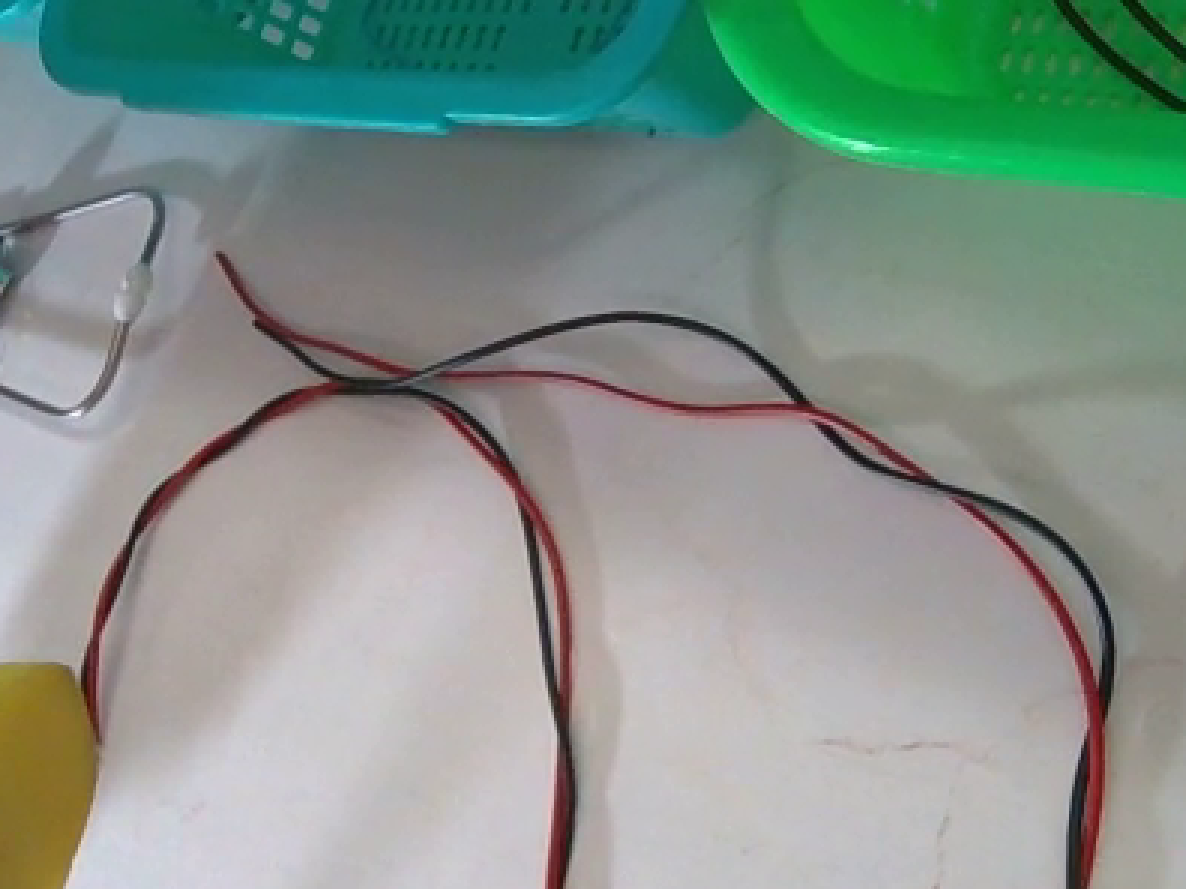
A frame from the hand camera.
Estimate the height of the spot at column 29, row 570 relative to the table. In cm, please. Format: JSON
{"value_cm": 0.0}
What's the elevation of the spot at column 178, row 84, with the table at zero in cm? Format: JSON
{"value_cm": 10.6}
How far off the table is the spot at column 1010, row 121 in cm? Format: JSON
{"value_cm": 9.5}
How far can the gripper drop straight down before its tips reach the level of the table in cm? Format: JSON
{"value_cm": 22.6}
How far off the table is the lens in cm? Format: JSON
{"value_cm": 31.4}
